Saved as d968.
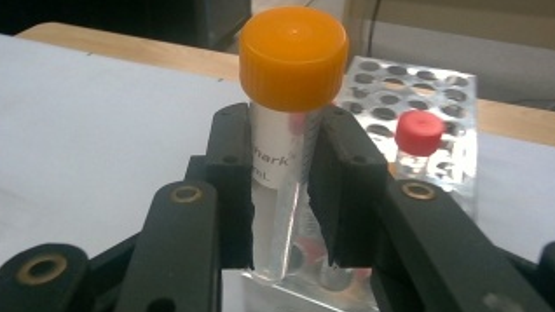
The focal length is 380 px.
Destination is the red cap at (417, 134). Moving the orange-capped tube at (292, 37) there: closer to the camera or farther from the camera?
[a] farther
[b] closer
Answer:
a
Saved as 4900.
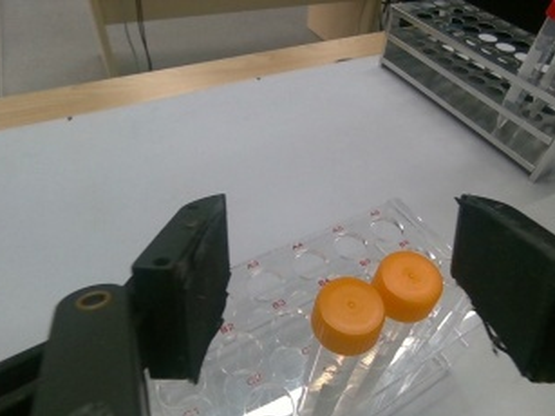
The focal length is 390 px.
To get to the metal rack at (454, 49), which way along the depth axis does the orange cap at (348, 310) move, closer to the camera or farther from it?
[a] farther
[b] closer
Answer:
a
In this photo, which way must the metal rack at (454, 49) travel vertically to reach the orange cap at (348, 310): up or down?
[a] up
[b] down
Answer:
b
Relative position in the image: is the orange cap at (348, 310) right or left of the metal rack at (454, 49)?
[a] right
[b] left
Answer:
b
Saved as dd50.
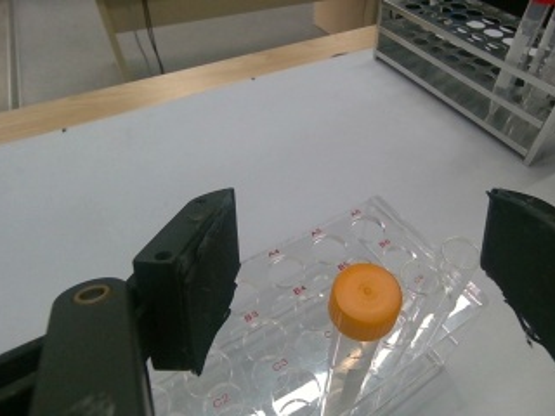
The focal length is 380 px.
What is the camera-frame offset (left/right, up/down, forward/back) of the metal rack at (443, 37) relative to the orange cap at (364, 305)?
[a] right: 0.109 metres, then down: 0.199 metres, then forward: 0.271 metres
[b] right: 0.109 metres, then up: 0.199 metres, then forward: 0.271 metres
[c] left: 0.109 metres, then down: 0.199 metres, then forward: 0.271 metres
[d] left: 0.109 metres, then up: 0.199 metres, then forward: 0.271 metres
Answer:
b
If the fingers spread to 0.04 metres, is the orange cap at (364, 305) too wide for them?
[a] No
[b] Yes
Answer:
a
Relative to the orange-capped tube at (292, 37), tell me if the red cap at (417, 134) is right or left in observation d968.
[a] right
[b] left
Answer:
a
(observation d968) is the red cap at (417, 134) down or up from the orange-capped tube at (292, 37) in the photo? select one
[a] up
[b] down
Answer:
b
